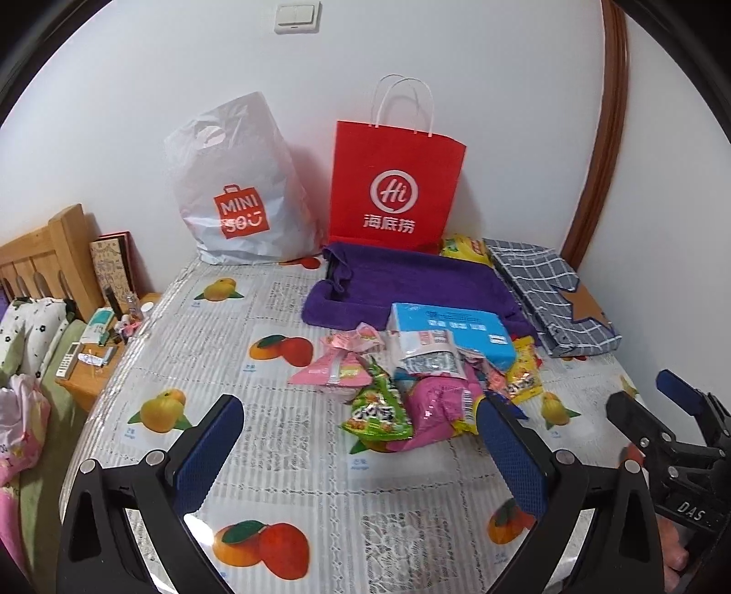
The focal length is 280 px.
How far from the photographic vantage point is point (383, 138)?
0.406 m

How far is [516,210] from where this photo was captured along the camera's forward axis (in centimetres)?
60.9

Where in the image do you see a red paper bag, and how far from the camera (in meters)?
[394,192], 0.474 meters

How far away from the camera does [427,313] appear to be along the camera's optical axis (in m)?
0.344

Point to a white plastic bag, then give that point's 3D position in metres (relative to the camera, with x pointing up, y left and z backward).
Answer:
[236, 192], at (0.211, 0.210, -0.406)

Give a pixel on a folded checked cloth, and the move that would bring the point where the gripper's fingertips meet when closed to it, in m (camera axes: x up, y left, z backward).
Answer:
(553, 293), offset (0.089, -0.434, -0.397)

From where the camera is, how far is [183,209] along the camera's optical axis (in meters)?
0.424

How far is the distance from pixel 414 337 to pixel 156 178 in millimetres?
691

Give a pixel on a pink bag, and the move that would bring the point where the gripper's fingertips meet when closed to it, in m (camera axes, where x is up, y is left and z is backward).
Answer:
(439,407), offset (-0.049, -0.073, -0.115)

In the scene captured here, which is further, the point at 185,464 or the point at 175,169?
the point at 175,169

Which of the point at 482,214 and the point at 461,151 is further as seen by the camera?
the point at 482,214

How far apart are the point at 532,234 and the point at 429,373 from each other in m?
0.632

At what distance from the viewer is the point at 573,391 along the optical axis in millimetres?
336

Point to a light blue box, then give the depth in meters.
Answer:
(456, 329), 0.326 meters

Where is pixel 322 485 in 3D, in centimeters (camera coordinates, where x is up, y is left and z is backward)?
(-15.0, 3.5, -21.8)

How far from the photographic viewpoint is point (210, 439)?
3.01 inches

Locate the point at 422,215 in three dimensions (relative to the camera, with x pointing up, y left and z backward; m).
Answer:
(0.194, -0.116, -0.501)

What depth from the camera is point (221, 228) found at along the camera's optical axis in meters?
0.447

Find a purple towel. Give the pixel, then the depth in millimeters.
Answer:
(411, 283), 512 millimeters

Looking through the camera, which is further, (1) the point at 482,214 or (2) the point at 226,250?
(1) the point at 482,214

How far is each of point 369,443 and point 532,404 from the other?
23.0cm

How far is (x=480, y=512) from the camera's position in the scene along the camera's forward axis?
0.202 metres

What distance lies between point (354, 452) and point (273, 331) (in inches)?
7.89
